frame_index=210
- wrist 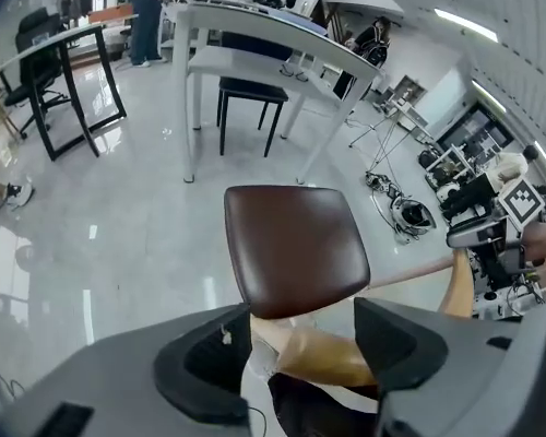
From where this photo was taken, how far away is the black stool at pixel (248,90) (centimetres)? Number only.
74.7
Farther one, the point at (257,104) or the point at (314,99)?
point at (314,99)
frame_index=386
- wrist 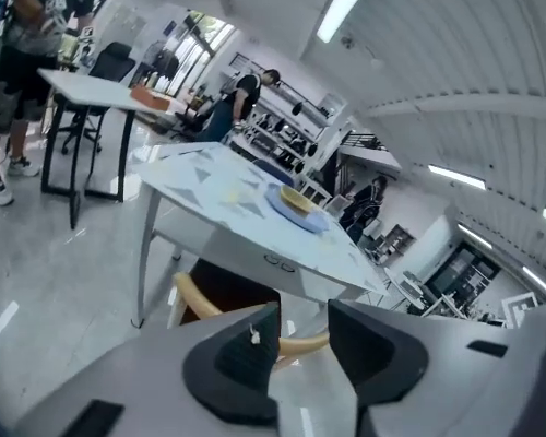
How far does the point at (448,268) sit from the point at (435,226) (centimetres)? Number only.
219.6
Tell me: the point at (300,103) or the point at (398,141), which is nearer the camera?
point at (300,103)
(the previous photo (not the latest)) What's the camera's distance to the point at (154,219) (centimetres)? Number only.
74.0
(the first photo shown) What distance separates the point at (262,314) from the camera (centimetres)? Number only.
30.2
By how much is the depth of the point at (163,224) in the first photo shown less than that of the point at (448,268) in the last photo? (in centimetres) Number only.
278.9
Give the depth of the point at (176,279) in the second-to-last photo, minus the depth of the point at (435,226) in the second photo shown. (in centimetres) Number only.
-243.9
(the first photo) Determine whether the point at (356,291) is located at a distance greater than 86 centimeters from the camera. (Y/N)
N
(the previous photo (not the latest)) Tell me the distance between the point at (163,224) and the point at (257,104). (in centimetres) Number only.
145.4
